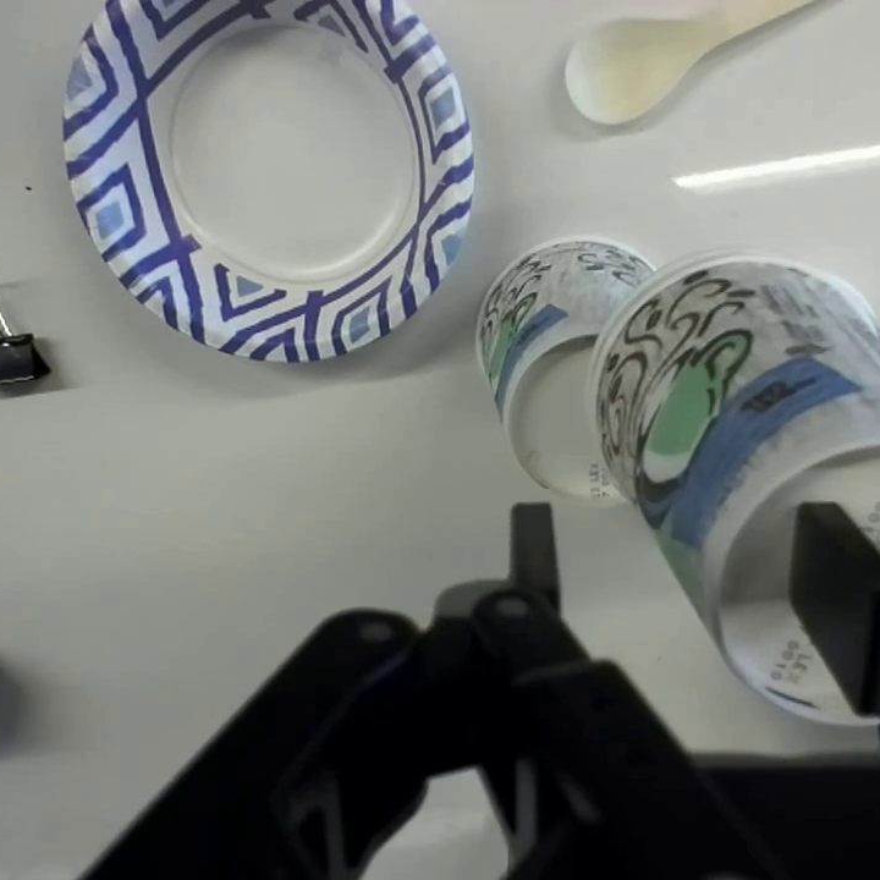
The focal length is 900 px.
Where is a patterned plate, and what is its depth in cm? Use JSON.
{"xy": [274, 218], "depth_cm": 37.1}
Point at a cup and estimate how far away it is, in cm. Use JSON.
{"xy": [562, 289], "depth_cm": 31.9}
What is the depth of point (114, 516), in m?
0.422
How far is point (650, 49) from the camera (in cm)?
34.5
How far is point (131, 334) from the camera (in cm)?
39.1
